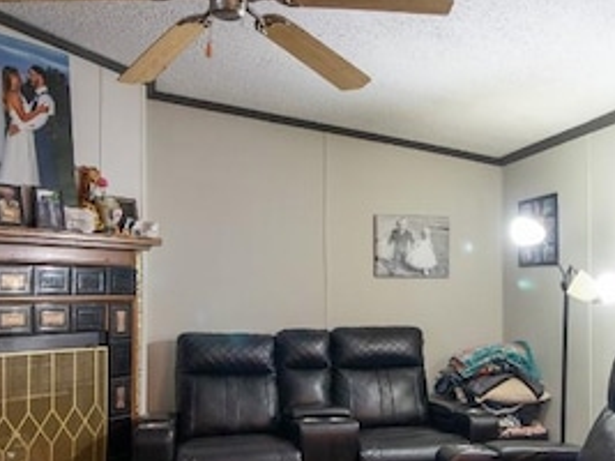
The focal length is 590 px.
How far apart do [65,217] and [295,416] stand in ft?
5.33

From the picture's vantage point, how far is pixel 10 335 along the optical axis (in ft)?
9.61

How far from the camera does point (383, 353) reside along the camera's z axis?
12.7 feet

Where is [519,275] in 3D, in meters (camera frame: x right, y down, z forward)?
(1.61, 0.34, 4.26)

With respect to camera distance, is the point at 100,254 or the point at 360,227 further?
the point at 360,227

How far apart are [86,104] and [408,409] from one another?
266cm

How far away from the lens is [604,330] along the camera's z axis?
10.8ft

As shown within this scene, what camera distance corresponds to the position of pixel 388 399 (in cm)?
375

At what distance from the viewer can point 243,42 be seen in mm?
3046

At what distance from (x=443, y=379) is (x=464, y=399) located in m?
0.34

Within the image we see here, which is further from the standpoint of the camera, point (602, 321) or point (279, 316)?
point (279, 316)

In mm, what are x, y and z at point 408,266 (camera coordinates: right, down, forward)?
(788, 279, 4358)

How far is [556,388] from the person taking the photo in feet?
12.2

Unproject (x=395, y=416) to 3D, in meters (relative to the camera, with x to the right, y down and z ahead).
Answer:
(0.59, 1.21, 3.71)

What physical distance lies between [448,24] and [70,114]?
202cm

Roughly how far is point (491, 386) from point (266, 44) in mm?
2399

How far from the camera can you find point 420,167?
4.47 m

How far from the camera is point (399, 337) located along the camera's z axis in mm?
3933

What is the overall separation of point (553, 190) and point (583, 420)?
1515mm

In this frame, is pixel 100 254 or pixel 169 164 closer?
pixel 100 254

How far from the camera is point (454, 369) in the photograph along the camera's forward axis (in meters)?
4.00
